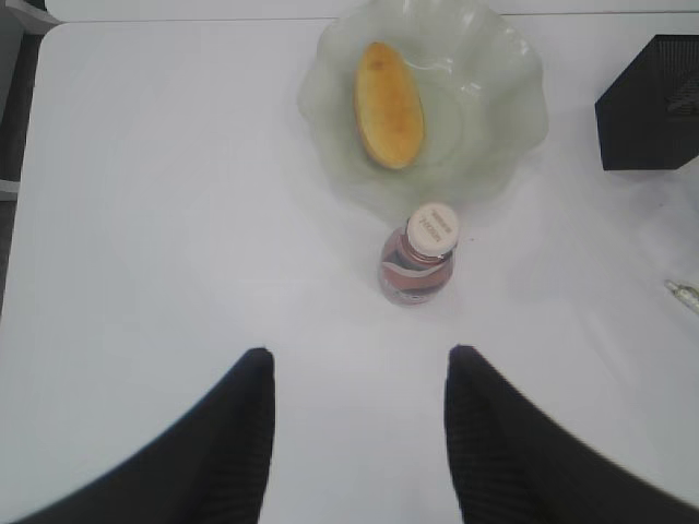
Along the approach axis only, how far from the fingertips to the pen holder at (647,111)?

0.347m

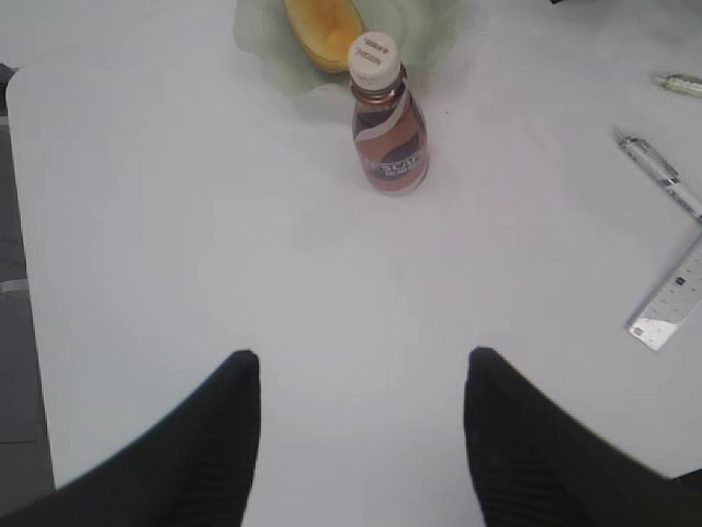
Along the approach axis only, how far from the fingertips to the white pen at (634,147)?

0.344m

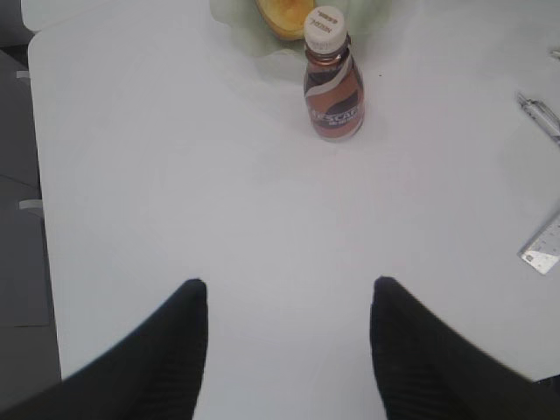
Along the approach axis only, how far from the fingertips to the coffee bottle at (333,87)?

0.279m

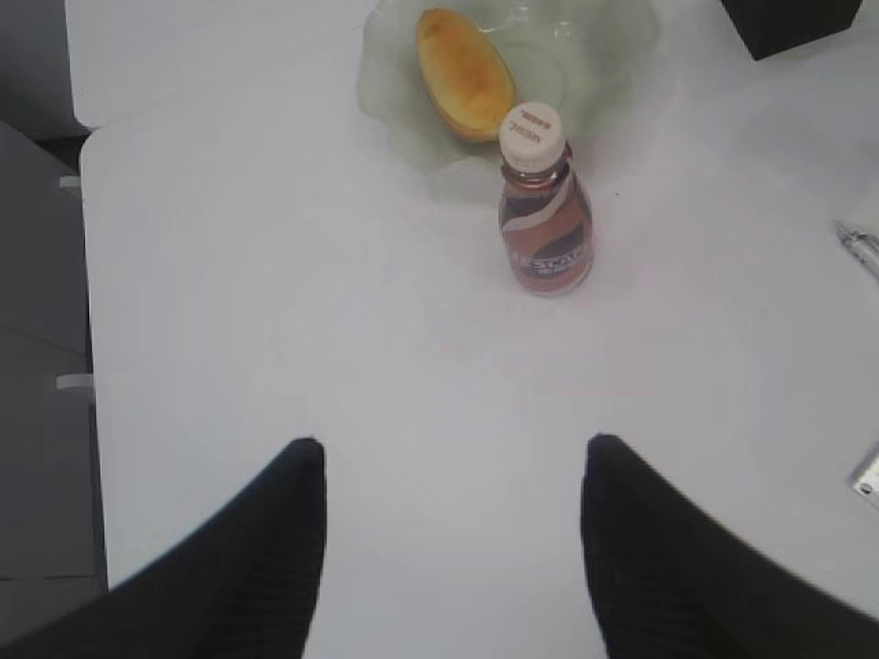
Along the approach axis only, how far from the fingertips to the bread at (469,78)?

0.400m

